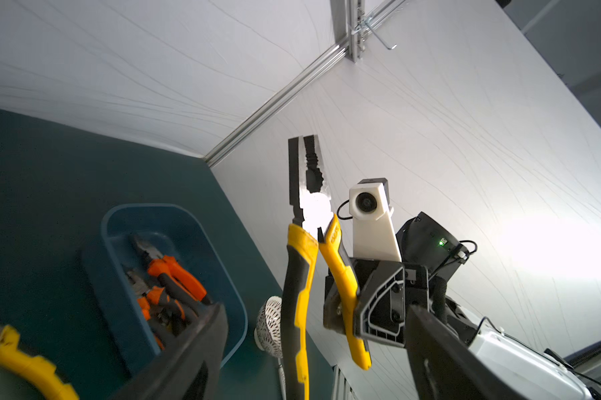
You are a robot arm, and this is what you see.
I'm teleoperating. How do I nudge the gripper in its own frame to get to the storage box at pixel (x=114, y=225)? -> 0.282 m left / 0.091 m down / 0.198 m forward
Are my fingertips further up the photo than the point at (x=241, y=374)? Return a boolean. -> true
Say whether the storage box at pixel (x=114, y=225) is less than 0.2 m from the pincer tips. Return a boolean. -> false
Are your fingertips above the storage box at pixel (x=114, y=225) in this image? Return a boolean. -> false
